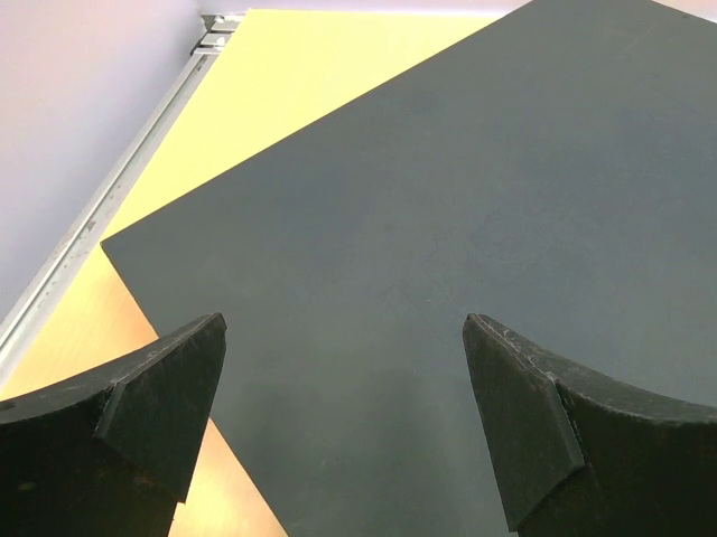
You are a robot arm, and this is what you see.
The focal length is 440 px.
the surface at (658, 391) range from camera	0.175 m
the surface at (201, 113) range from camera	0.364 m
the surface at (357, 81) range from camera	0.375 m
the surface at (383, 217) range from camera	0.239 m
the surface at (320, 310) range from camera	0.211 m
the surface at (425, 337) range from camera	0.198 m
